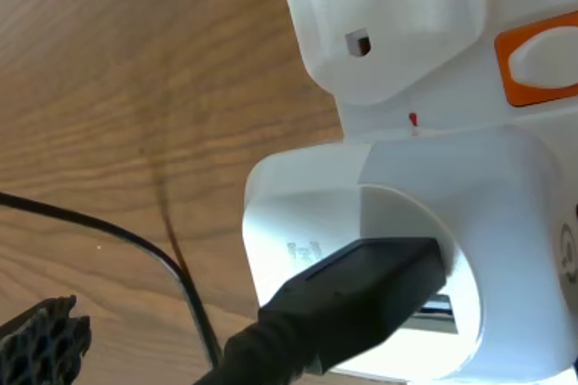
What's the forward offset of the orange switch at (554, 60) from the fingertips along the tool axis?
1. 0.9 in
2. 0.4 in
1. 0.9 in
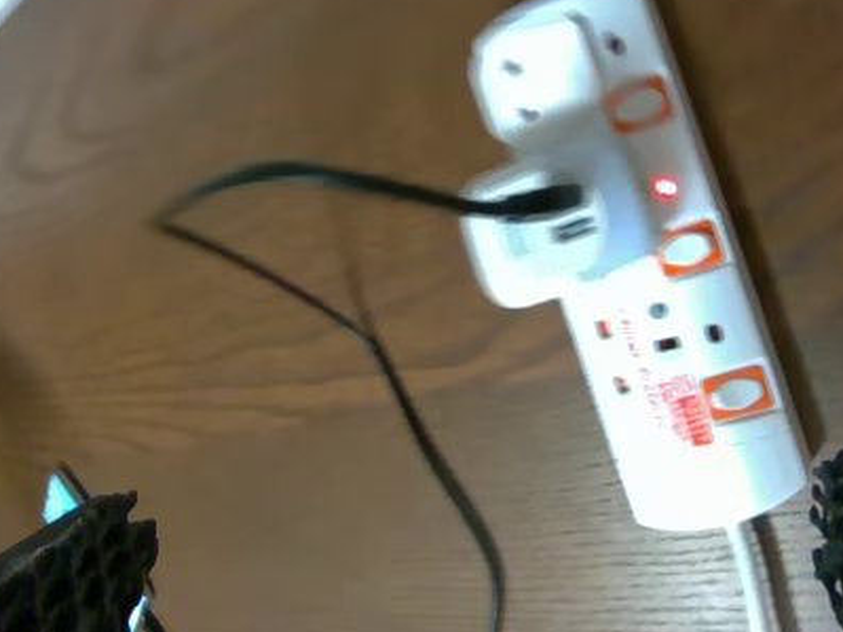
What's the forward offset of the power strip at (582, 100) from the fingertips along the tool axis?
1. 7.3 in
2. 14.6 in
1. 7.3 in
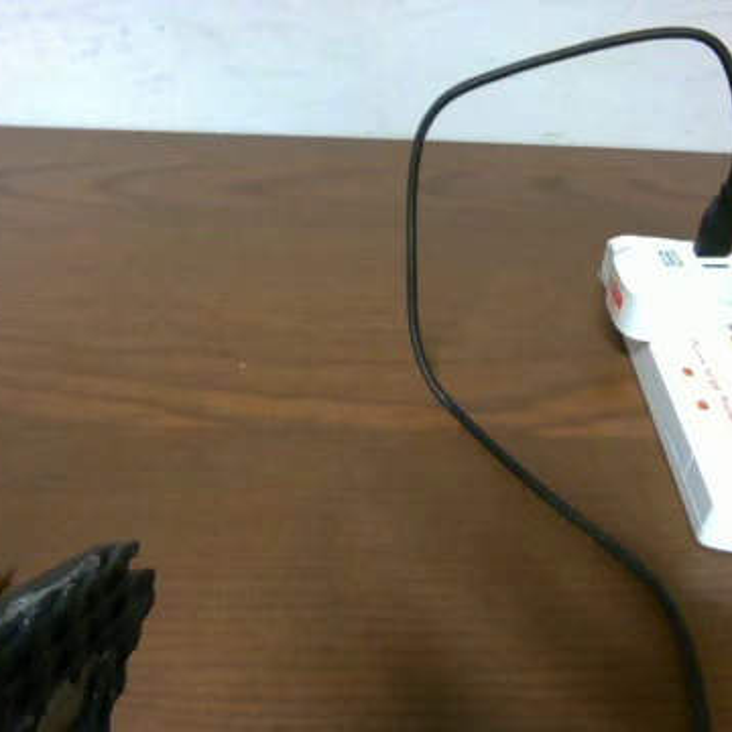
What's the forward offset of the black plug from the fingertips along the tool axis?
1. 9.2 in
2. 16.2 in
1. 9.2 in
